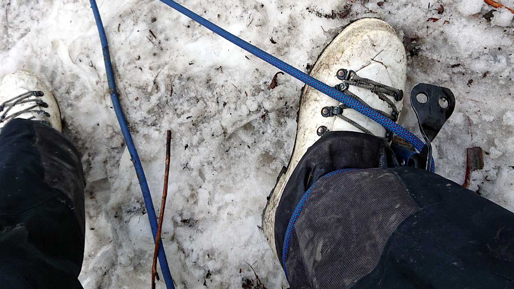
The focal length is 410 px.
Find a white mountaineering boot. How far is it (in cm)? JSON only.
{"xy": [326, 112], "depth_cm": 48.1}
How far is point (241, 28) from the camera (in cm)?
51.8
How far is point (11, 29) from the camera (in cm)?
52.8
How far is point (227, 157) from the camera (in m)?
0.52
